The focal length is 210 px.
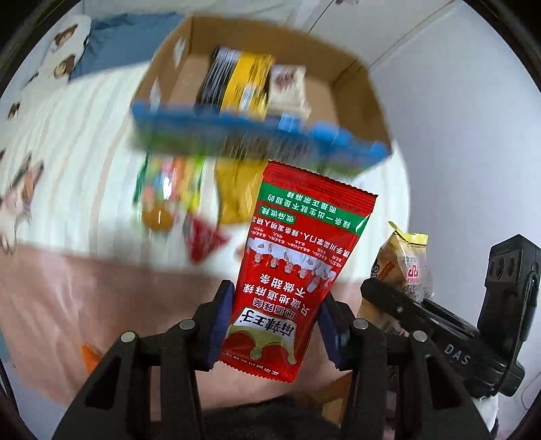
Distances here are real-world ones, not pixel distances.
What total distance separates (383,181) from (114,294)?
50.9 centimetres

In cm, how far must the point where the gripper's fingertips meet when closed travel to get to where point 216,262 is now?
15.1

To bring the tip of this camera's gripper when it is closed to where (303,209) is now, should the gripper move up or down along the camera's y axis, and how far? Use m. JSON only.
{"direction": "up", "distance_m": 0.044}

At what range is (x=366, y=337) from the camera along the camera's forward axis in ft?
0.226

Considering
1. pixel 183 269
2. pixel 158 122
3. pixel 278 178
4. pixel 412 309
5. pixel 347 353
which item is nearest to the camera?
pixel 347 353

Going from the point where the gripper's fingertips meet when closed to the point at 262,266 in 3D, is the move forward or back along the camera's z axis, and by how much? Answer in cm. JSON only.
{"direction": "back", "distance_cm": 3.0}

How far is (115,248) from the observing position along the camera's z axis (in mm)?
213

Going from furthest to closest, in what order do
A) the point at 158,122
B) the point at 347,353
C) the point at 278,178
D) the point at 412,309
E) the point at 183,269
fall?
the point at 183,269 → the point at 158,122 → the point at 412,309 → the point at 278,178 → the point at 347,353

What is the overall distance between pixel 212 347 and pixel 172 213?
21.8 cm

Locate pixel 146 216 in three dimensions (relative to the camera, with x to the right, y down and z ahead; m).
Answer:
(-0.163, -0.016, 0.235)

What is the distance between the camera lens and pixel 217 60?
27.1 cm

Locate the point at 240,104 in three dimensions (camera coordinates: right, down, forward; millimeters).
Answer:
(-47, -190, 273)

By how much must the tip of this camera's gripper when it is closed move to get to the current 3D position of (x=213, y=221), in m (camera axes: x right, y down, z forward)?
(-0.077, -0.045, 0.137)

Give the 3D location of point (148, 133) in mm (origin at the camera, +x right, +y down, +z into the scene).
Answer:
(-144, -111, 191)

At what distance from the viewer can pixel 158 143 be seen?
216mm

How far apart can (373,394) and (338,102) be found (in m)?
0.470

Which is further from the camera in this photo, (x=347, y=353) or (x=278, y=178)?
(x=278, y=178)

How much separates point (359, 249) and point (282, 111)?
0.877ft

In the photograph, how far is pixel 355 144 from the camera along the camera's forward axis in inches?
9.15

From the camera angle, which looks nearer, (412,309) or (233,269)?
(412,309)

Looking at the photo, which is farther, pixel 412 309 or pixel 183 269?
pixel 183 269

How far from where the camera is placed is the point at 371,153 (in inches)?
9.60

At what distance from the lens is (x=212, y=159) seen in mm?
271

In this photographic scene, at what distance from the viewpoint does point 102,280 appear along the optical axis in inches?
7.90

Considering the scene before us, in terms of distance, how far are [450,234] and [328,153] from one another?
4.991 ft

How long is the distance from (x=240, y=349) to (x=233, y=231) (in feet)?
0.610

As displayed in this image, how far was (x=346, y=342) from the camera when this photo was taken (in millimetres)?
72
